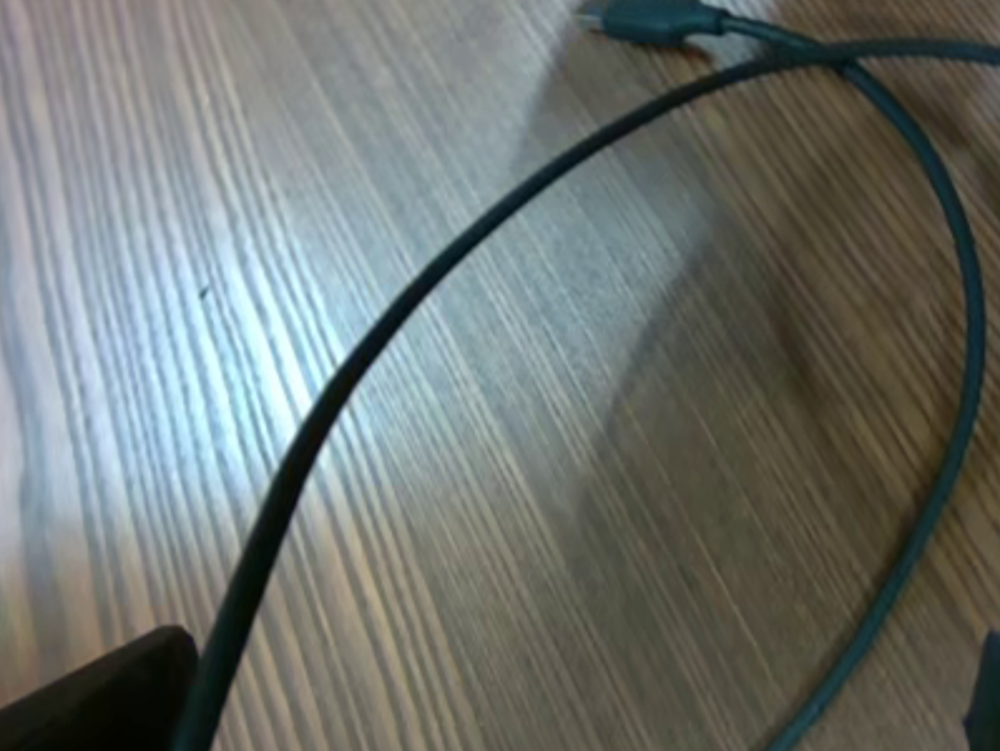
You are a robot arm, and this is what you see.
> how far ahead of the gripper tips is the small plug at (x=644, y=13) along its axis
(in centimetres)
around 17.1 cm
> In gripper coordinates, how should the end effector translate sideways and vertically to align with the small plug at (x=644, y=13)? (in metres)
right 0.011 m, up 0.068 m
